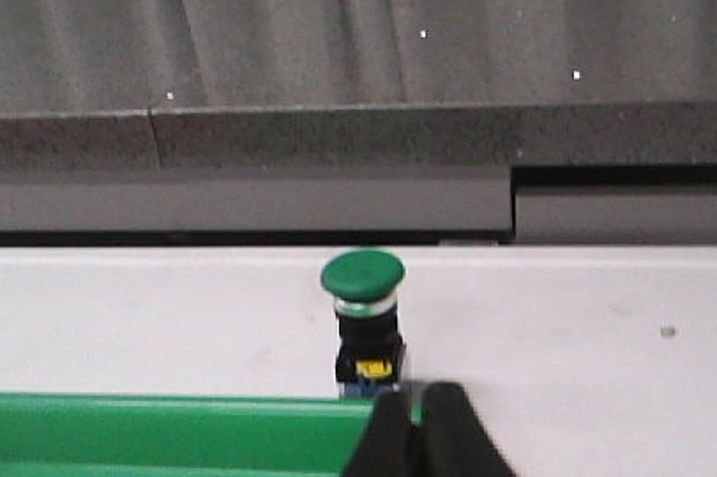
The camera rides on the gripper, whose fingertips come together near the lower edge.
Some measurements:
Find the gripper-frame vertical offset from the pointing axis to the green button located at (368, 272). down 3.5 in
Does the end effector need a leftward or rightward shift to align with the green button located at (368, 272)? left
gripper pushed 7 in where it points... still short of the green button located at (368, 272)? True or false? true
